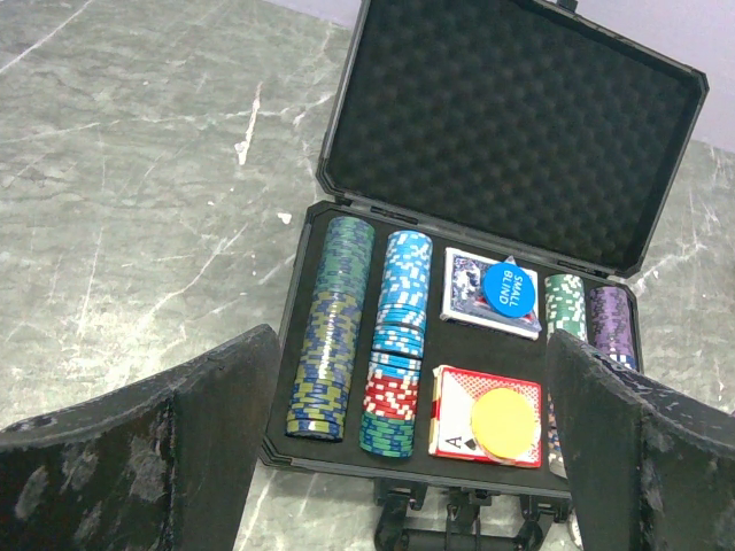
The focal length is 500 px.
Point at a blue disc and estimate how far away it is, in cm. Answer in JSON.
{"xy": [509, 286], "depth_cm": 42.0}
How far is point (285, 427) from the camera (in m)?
0.334
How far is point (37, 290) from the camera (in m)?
0.356
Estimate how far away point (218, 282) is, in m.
0.406
